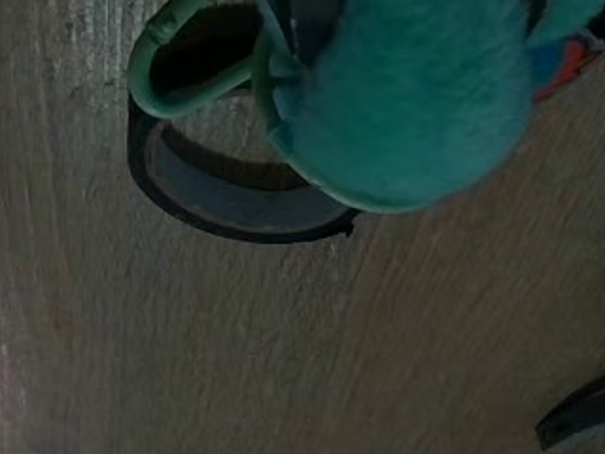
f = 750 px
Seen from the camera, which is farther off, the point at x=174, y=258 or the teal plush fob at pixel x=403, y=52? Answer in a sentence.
I'd go with the point at x=174, y=258.
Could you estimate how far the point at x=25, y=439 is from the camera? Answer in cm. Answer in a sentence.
It's 28.8 cm away.
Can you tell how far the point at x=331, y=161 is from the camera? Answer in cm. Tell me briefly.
10.7 cm or so.
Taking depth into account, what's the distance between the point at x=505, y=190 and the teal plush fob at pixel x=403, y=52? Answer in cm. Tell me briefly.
Looks like 13.6 cm.
